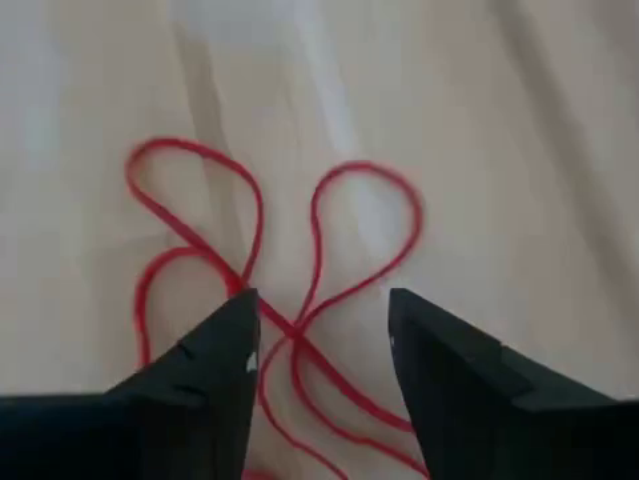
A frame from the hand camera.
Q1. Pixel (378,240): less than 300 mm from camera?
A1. yep

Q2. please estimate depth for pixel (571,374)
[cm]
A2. roughly 13.6 cm

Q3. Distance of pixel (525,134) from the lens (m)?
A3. roughly 0.154 m

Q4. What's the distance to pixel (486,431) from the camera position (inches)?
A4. roughly 2.7 in

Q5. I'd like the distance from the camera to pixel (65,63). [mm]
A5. roughly 143 mm

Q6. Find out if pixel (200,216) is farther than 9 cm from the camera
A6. yep

